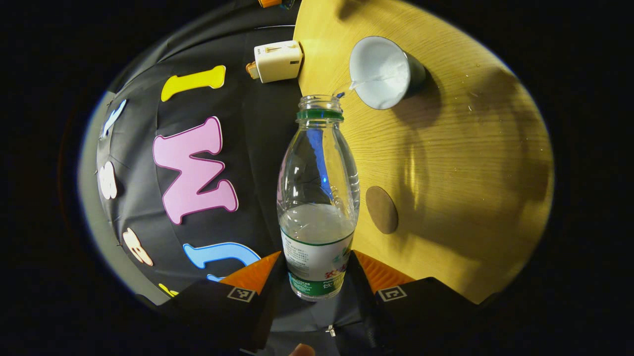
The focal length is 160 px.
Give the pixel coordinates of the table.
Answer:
(470, 173)

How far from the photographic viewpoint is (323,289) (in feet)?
0.377

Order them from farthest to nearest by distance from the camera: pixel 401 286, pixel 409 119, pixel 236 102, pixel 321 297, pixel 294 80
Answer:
pixel 294 80
pixel 236 102
pixel 409 119
pixel 321 297
pixel 401 286

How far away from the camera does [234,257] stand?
17.60 inches

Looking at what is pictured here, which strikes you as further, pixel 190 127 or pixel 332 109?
pixel 190 127

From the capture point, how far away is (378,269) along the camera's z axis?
9.9 centimetres

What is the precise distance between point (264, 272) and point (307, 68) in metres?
0.602

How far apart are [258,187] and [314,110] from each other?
46.5 centimetres

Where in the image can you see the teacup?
[384,73]

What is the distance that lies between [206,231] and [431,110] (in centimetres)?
64.9

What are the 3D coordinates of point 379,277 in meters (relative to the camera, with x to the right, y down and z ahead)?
(0.042, 0.077, 0.088)

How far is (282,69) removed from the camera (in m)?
0.433

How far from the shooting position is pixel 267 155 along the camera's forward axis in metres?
0.516

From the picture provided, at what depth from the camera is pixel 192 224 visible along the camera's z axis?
405mm

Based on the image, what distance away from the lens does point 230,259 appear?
0.441m

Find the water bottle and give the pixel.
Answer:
(318, 198)

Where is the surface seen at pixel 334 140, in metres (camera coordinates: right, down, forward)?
(0.008, -0.029, 0.095)

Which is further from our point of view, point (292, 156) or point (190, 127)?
point (190, 127)

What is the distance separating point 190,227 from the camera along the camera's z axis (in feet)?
1.319

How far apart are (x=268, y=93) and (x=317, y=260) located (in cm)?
63.6
